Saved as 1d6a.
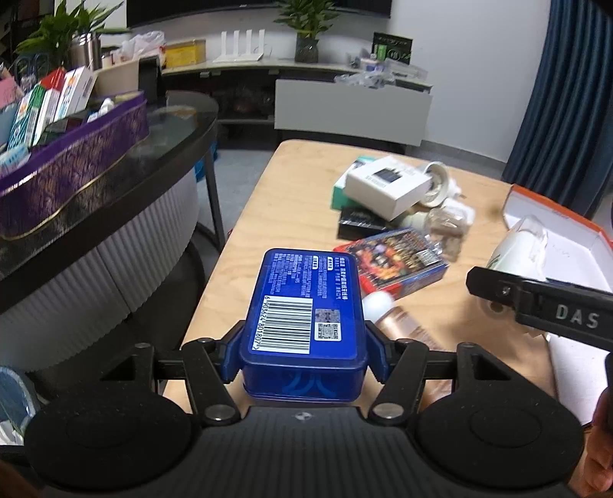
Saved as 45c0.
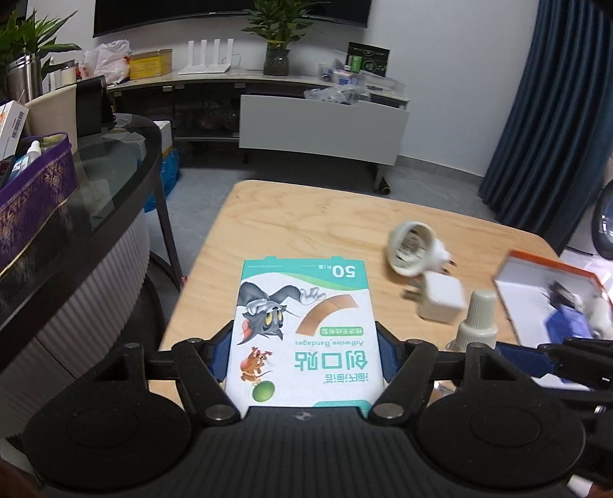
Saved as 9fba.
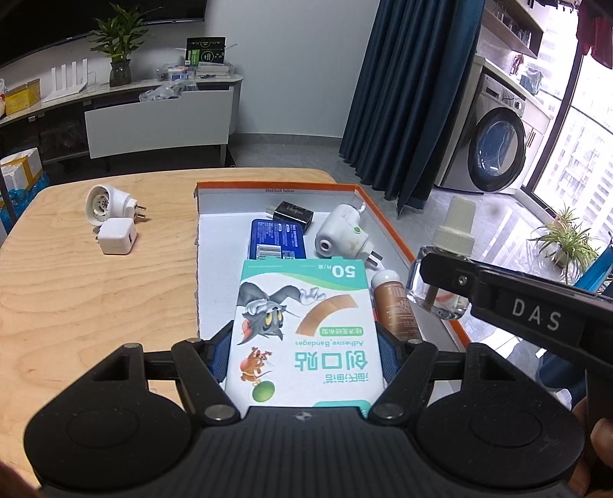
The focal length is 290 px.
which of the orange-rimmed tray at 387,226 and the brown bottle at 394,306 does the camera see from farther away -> orange-rimmed tray
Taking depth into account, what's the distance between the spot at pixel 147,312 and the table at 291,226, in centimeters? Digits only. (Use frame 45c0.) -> 42.9
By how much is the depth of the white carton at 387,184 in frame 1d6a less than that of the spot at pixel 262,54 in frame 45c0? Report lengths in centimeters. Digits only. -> 82.1
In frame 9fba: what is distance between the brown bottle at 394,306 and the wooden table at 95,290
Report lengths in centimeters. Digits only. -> 31.5
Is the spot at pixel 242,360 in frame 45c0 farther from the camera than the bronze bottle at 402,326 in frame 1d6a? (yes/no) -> No
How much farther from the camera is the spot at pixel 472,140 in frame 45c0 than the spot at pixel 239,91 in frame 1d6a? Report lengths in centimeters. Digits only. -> 27.1
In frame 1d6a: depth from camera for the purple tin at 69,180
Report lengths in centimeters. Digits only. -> 19.6
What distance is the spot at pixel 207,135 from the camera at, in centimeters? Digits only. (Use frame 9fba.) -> 102.7
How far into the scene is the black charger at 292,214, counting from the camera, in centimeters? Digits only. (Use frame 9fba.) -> 36.4
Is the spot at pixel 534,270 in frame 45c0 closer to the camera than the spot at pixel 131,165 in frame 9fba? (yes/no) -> Yes
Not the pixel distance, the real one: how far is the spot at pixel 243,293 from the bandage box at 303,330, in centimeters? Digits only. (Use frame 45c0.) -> 3.7
